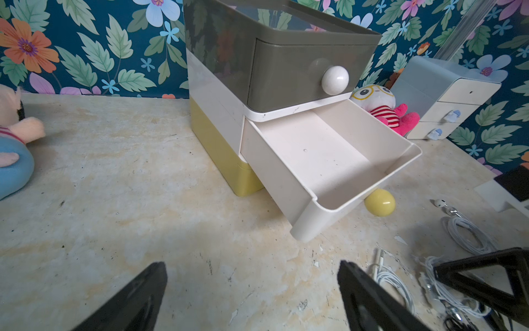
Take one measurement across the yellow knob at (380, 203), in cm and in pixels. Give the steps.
Actual size ≈ 2.7 cm
Opposite edges: (370, 212), (391, 194)
Size in the image = √((391 - 370)² + (212 - 194)²) = 28 px
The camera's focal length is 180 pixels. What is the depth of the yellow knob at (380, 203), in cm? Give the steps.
Distance = focal length · actual size / size in the image = 180 · 2.7 / 28 = 17.4 cm
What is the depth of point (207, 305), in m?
0.20
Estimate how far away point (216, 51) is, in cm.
21.7
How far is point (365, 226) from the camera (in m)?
0.31
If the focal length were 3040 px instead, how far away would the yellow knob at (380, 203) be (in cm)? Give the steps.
Distance = focal length · actual size / size in the image = 3040 · 2.7 / 28 = 293.1 cm
